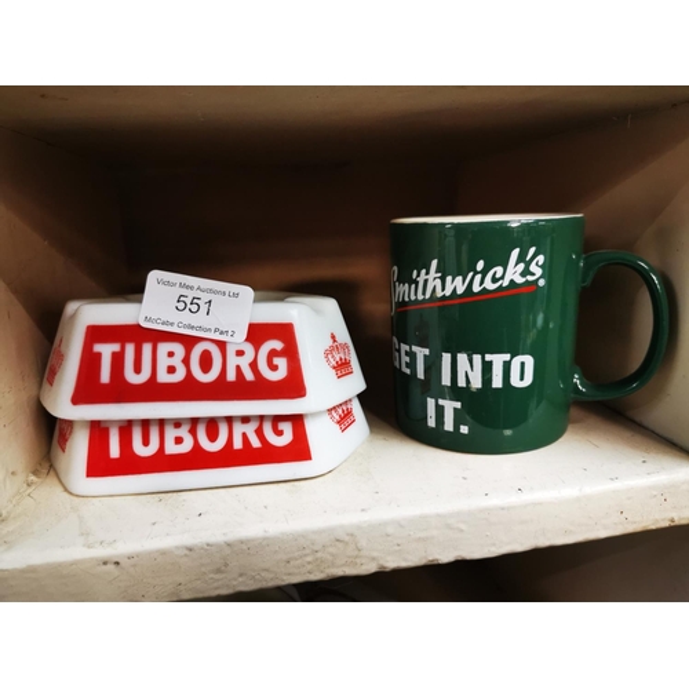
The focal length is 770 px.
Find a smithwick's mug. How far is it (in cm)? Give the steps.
Position in the image: (498, 330)
Edges: (401, 429), (583, 217)
Size in pixels = √((583 − 401)² + (429 − 217)²) = 279 px
Actual size ≈ 12.5 cm
Depth = focal length × actual size ÷ size in pixels = 770 × 12.5 ÷ 279 = 34.5 cm
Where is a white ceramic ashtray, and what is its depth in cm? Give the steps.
Position in the image: (200, 367)
Edges: (46, 372), (354, 356)
Size in pixels = √((354 − 46)² + (372 − 356)²) = 308 px
Actual size ≈ 13.4 cm
Depth = focal length × actual size ÷ size in pixels = 770 × 13.4 ÷ 308 = 33.5 cm
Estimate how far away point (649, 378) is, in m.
0.35
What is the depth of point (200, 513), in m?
0.32
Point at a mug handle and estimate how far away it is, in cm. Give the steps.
Position in the image: (656, 335)
Edges: (620, 396), (634, 254)
Size in pixels = √((634 − 620)² + (396 − 254)²) = 143 px
Actual size ≈ 6.5 cm
Depth = focal length × actual size ÷ size in pixels = 770 × 6.5 ÷ 143 = 35.0 cm
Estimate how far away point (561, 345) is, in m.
0.35
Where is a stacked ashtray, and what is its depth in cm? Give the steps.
Position in the image: (200, 397)
Edges: (46, 408), (363, 389)
Size in pixels = √((363 − 46)² + (408 − 389)²) = 318 px
Actual size ≈ 13.8 cm
Depth = focal length × actual size ÷ size in pixels = 770 × 13.8 ÷ 318 = 33.4 cm
